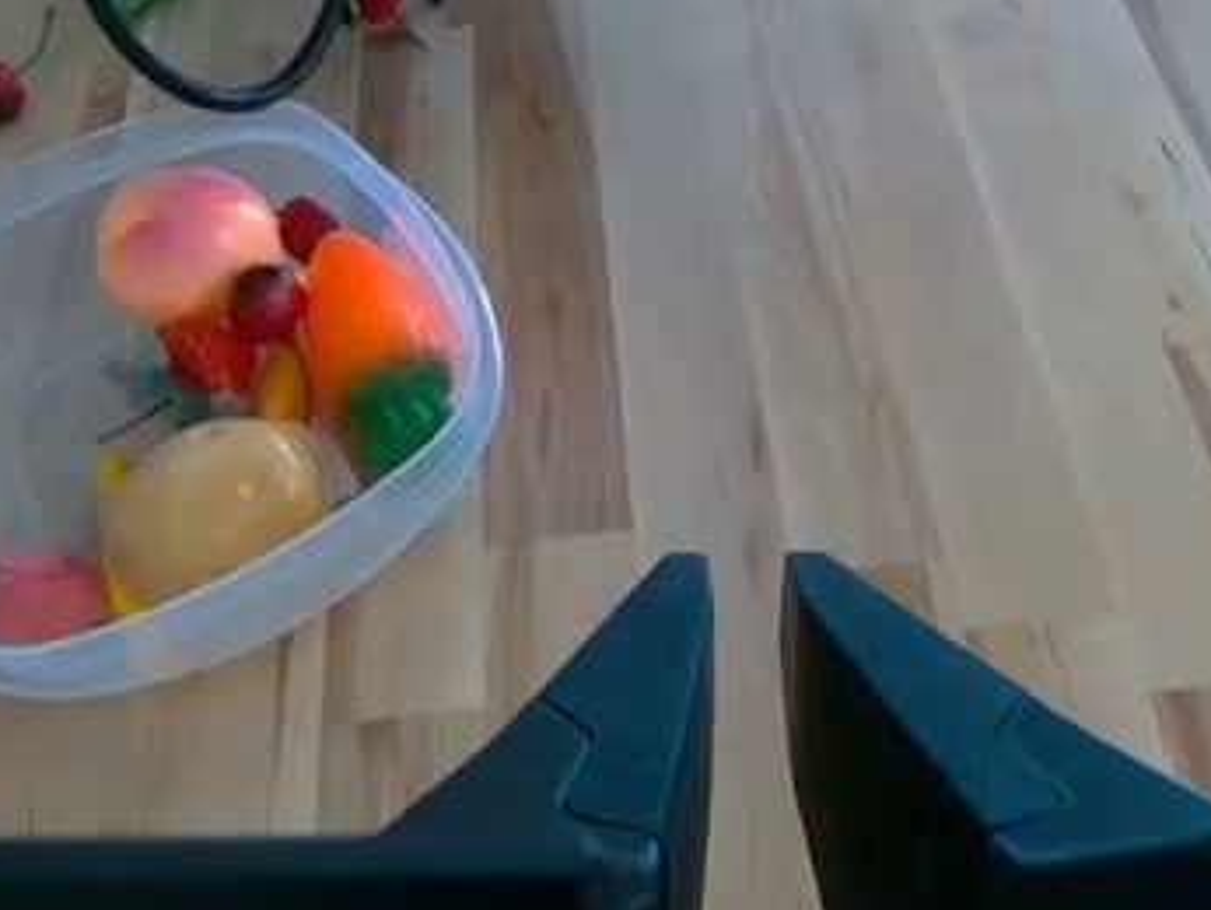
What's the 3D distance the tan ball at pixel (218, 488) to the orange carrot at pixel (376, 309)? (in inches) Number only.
2.8

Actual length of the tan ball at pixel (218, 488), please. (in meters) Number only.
0.058

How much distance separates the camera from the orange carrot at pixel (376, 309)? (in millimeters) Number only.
331

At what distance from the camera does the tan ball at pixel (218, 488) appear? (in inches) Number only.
11.3

